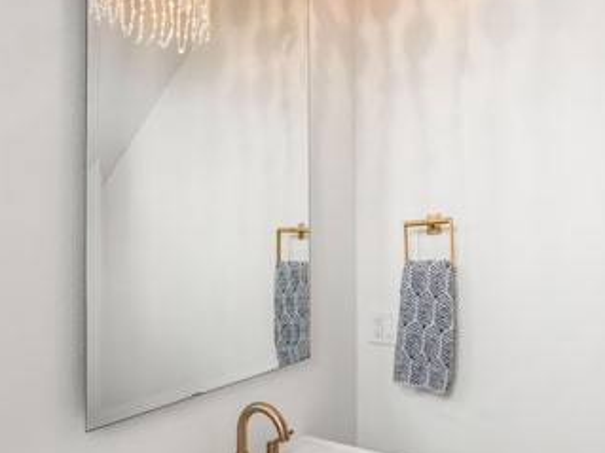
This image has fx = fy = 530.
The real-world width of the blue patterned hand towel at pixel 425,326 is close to 0.17 m.
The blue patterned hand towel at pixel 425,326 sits 1.67 m from the camera.
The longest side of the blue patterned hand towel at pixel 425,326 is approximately 0.41 m.
